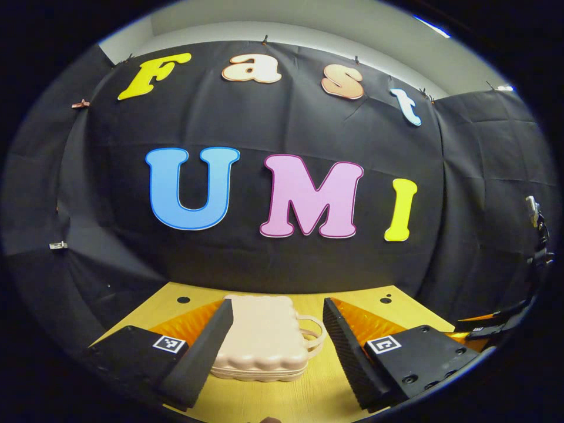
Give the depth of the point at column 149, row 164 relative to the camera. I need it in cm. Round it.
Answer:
53 centimetres
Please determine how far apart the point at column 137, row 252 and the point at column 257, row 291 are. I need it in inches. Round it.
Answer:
22 inches
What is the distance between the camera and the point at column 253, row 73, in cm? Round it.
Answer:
55 centimetres
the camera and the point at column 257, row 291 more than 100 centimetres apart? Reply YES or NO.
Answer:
NO
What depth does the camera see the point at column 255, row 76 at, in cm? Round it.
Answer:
56 centimetres
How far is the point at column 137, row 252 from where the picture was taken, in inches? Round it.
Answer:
25 inches
